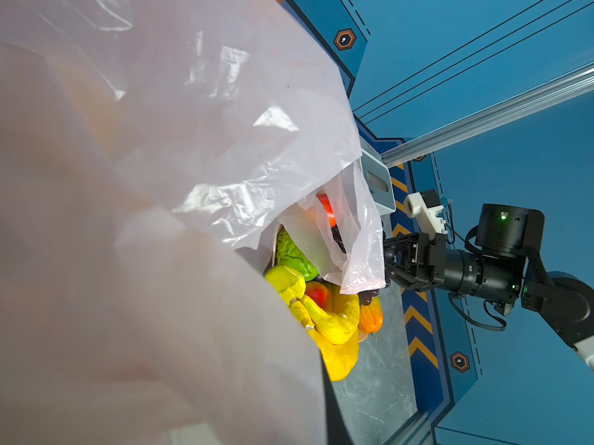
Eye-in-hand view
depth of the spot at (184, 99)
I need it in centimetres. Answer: The depth is 8.8 centimetres.
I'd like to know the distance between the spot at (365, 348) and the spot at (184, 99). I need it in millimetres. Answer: About 554 millimetres apart.
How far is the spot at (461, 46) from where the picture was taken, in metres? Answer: About 0.525 metres from the camera.
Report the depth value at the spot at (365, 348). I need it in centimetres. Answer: The spot at (365, 348) sits about 52.7 centimetres away.
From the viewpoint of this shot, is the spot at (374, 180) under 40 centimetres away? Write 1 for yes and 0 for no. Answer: 0
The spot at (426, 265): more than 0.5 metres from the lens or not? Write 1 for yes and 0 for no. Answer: 0
